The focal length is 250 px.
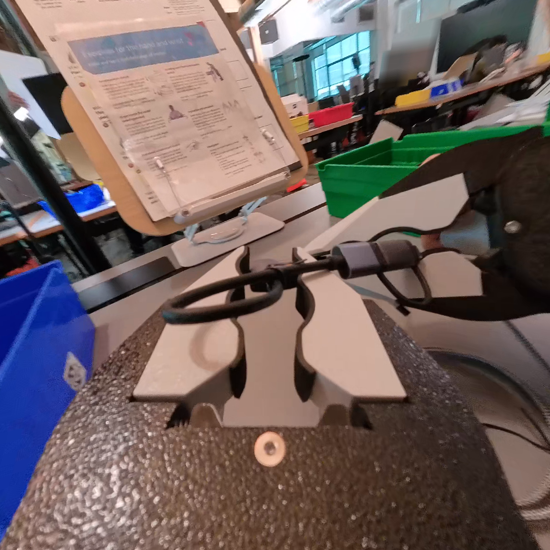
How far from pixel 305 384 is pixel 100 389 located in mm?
55

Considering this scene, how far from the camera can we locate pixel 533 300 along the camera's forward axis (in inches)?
4.86

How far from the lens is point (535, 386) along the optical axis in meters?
0.173

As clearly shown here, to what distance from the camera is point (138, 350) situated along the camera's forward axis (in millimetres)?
75

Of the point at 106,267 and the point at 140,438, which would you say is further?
the point at 106,267

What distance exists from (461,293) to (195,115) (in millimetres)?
440

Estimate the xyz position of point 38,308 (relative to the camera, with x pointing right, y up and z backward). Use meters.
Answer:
(-0.207, -0.029, -0.219)

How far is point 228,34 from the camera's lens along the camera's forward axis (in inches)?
17.64

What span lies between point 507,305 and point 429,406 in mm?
104

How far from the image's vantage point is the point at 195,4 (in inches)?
17.11

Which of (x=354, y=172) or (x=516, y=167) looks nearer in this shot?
(x=516, y=167)

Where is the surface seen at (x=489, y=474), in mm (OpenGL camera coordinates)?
(43, -40, -50)

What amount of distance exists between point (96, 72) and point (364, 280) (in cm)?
46.6

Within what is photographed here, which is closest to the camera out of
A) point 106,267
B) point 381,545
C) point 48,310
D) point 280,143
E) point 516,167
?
point 381,545

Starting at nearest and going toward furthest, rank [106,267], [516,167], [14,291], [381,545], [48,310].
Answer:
[381,545], [516,167], [48,310], [14,291], [106,267]

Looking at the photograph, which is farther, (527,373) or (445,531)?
(527,373)

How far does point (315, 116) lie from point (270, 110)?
1.917 metres

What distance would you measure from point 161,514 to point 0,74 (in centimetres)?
197.4

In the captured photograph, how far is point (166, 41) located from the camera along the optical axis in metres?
0.397

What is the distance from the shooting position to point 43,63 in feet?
4.565

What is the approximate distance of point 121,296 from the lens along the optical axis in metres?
0.431

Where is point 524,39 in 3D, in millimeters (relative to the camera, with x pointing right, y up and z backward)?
(4428, 4178, -4551)

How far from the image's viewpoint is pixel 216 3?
17.76 inches
